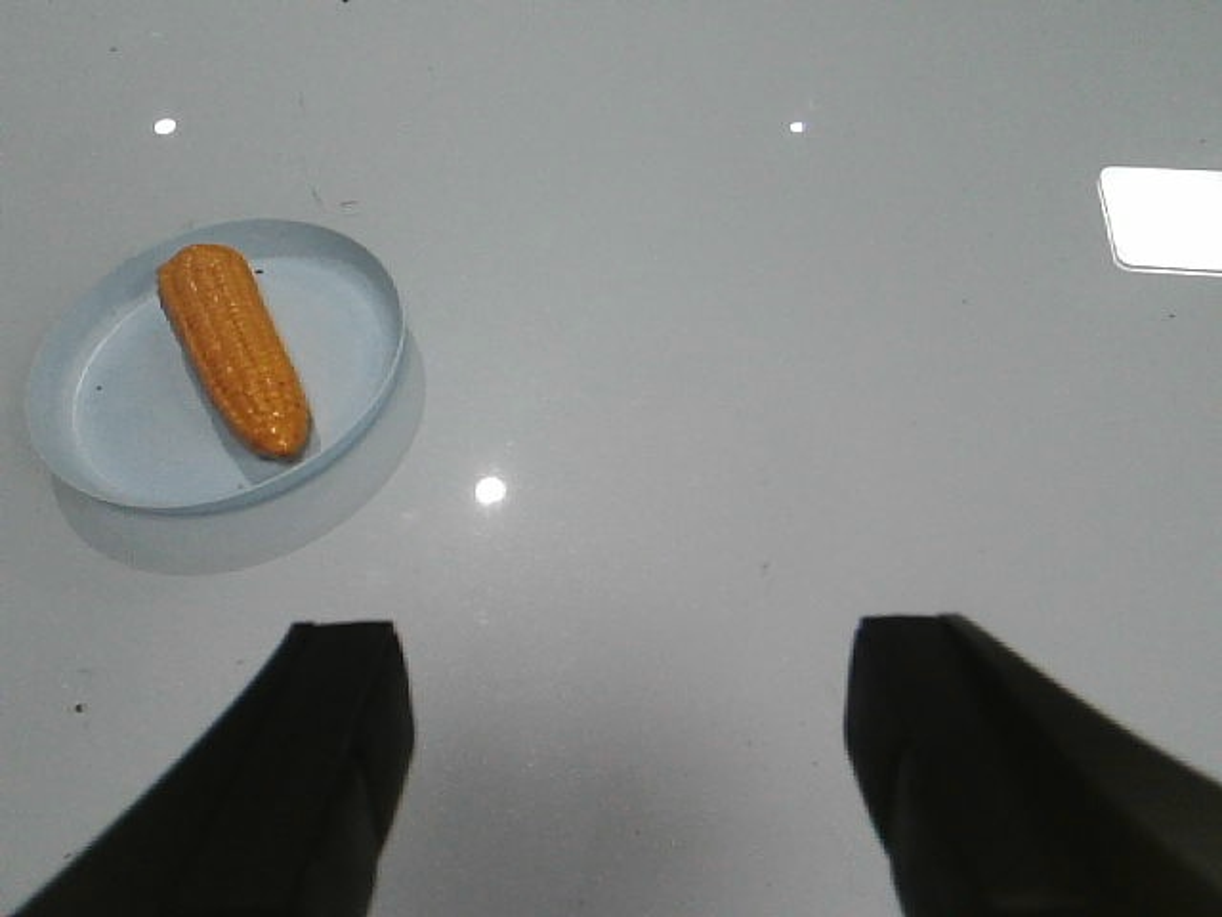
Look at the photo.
What is the camera-frame offset (left/right, up/down, forward/back) of the plate @ [125, 428] relative to the corn @ [214, 306]?
1: right by 49 mm, then up by 58 mm, then forward by 13 mm
2: right by 49 mm, then down by 58 mm, then forward by 13 mm
3: left by 49 mm, then up by 58 mm, then forward by 13 mm
4: left by 49 mm, then down by 58 mm, then forward by 13 mm
-> 4: left by 49 mm, then down by 58 mm, then forward by 13 mm
Do you think the corn @ [214, 306] is narrow enough for the gripper fingers if they open to 16 mm?
1: Yes
2: No
-> 2: No
